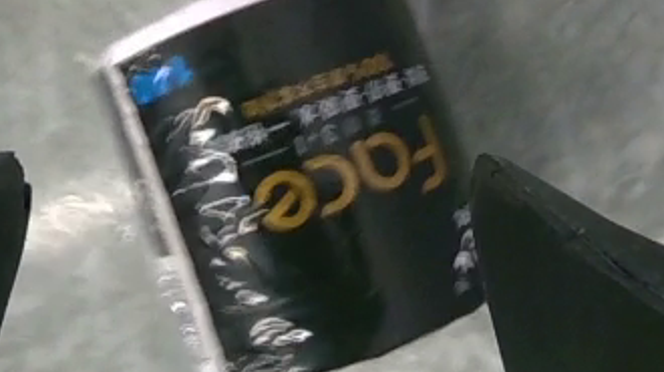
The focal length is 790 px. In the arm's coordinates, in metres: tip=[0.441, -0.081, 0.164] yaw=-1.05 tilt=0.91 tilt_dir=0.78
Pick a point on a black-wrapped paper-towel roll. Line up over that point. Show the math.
Black-wrapped paper-towel roll: at (290, 139)
Going straight down, the gripper lands at: (321, 147)
Error right in the image: about -0.008 m
Error up in the image: about 0.002 m
Image right, in the arm's axes = (cos(yaw), sin(yaw)) = (cos(-1.05), sin(-1.05)) = (0.498, -0.867)
Image up, in the arm's axes = (-sin(yaw), cos(yaw)) = (0.867, 0.498)
Move = error right * image right + error up * image up = -0.008 * (0.498, -0.867) + 0.002 * (0.867, 0.498) = (-0.002, 0.008) m
Goal = tip + move = (0.441, -0.081) + (-0.002, 0.008) = (0.439, -0.073) m
Length of the move = sqrt((-0.002)^2 + 0.008^2) = 0.008 m
Lined up to begin with (within 0.02 m)? 0.008 < 0.02, so yes
